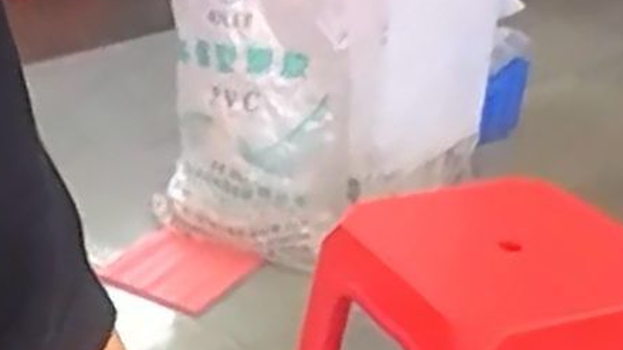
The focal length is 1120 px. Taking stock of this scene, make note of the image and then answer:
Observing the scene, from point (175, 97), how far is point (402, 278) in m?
1.04

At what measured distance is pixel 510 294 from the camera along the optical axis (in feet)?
3.46

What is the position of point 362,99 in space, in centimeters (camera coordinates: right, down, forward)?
(8.4, -12.4, 187.8)

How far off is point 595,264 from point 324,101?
0.77m

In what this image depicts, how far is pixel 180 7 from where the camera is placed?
1921 millimetres

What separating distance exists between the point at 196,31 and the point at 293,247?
39.8 cm

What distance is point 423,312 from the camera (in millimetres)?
1005

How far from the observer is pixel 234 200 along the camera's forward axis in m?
1.95

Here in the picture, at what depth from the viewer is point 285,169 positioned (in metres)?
1.83

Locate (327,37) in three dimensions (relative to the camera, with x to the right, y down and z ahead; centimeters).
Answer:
(2.4, -21.9, 180.7)

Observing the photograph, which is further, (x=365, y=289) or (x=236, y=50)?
(x=236, y=50)

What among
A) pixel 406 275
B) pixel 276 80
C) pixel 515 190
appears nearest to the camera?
pixel 406 275

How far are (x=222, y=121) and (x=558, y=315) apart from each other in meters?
0.95

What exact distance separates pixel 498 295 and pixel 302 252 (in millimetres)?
834

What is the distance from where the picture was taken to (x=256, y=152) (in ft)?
6.06

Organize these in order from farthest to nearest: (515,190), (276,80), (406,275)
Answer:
(276,80) → (515,190) → (406,275)

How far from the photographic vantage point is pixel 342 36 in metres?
1.81

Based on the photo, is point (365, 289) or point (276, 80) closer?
point (365, 289)

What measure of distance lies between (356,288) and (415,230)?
8.0cm

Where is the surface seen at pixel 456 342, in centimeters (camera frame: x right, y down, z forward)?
(12.4, 14.4, 98.0)

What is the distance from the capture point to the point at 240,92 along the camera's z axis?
1.85 m

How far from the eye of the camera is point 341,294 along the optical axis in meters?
1.13
